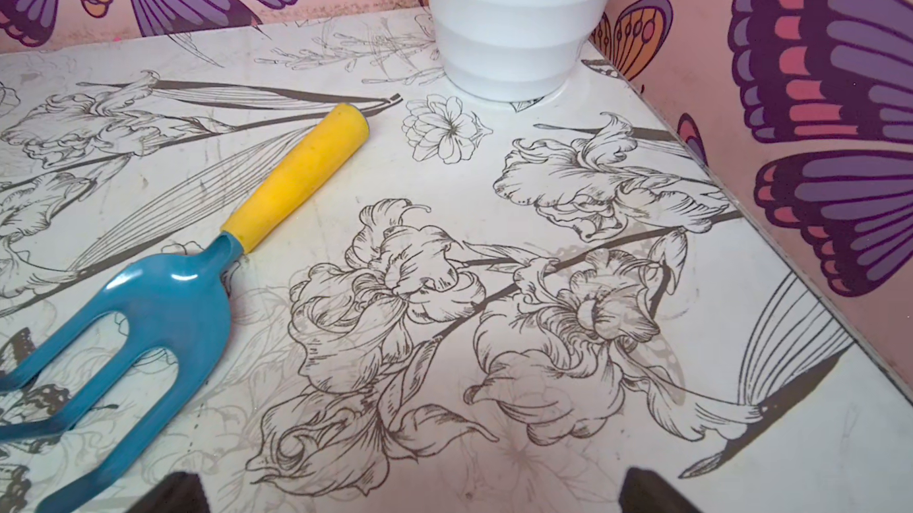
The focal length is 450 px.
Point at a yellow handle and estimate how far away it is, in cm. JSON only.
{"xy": [341, 133], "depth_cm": 24.9}
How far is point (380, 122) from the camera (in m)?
0.288
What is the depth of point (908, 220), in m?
0.214
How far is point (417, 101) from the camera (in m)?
0.301
